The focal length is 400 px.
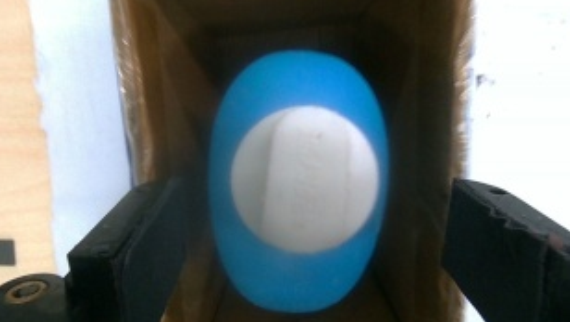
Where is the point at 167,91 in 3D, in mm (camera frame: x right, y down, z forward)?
(-43, -25, 147)

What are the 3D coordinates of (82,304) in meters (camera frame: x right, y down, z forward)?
(-0.033, 0.023, 0.063)

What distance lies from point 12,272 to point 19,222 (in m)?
0.042

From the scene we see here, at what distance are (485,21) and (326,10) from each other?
125 mm

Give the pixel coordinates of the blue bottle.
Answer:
[298, 184]

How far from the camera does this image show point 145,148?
11.8cm

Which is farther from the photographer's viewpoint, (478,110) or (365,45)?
(478,110)

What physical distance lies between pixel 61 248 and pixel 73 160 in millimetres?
72

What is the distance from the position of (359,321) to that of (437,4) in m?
0.123

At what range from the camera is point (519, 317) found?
2.84 inches

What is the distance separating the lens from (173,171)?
142mm

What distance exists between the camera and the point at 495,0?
0.273 m

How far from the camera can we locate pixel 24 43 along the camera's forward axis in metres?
0.291

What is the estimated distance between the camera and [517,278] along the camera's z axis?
73 mm

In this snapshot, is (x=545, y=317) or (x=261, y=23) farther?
(x=261, y=23)

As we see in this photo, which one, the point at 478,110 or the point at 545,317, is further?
the point at 478,110

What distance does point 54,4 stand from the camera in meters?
0.281

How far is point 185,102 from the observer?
0.563ft
